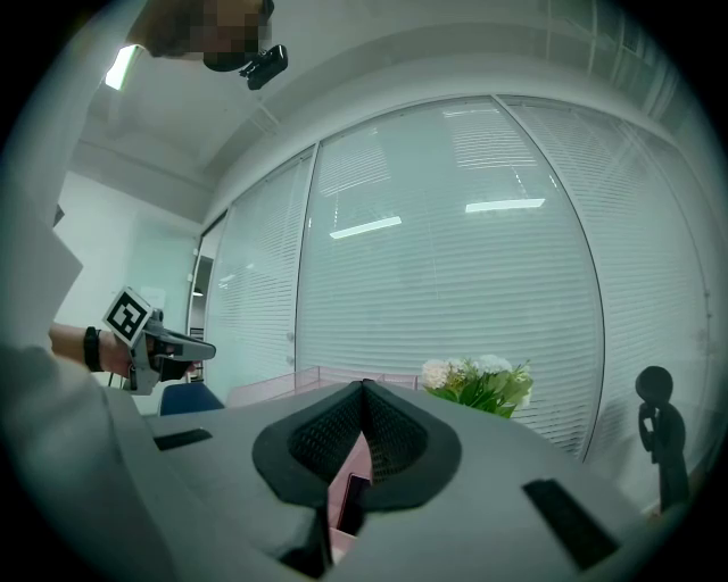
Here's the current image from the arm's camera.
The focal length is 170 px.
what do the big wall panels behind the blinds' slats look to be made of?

They look like glass set in thin frames.

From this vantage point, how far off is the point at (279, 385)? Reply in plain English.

Approximately 366 mm.

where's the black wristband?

on the person's wrist, next to the handheld gripper

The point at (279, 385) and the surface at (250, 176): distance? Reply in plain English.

Straight line: 1823 mm.

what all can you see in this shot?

A person holding a gripper with a square black-and-white marker, white flowers with green leaves, glass panels with blinds, a pink mesh-like item, a blue chair-like shape, and a dark figure-shaped object on the right.

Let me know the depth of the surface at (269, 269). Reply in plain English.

I'd say 824 mm.

